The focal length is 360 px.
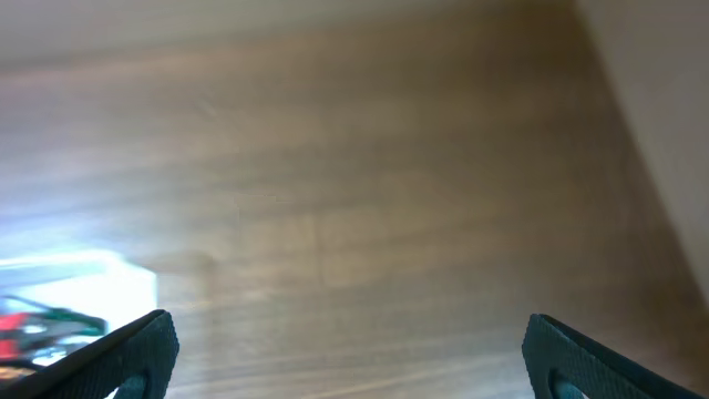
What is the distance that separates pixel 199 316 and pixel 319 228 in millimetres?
183

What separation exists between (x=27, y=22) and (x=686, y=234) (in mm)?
921

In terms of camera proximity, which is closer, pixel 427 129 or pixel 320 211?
pixel 320 211

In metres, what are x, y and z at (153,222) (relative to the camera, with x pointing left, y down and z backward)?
(0.263, 0.032, -0.474)

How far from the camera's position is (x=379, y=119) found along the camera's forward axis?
531 millimetres

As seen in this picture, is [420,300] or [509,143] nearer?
[420,300]

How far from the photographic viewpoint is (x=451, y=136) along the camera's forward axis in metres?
0.528

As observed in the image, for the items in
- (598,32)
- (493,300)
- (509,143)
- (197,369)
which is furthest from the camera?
(598,32)

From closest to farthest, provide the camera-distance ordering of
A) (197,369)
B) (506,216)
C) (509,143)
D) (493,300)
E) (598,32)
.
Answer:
1. (197,369)
2. (493,300)
3. (506,216)
4. (509,143)
5. (598,32)

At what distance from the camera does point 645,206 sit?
0.510m

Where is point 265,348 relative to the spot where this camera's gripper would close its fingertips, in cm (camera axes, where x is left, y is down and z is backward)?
(10.5, 14.8, -34.1)

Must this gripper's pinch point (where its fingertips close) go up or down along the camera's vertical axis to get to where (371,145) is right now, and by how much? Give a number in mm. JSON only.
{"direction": "up", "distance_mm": 110}

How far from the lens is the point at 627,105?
1.803ft

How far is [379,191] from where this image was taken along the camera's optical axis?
1.638ft

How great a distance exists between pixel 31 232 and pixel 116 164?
0.436 ft

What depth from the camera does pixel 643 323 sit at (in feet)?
1.522

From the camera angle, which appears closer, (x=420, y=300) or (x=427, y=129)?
(x=420, y=300)

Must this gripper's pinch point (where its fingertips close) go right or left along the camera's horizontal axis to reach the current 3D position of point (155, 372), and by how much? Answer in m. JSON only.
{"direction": "left", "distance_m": 0.047}

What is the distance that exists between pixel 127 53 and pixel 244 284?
0.390 metres

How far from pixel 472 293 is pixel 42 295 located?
54.1 centimetres

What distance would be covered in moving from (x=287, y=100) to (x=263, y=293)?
10.93 inches

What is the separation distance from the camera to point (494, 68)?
566 millimetres

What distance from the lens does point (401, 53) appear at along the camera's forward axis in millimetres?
565

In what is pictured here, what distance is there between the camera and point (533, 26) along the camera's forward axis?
1.946 feet

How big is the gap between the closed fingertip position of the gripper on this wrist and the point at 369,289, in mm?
376

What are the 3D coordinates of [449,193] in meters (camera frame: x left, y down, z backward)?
(-0.137, -0.007, -0.503)

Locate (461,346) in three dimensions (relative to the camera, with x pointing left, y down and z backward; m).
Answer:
(-0.137, 0.185, -0.446)
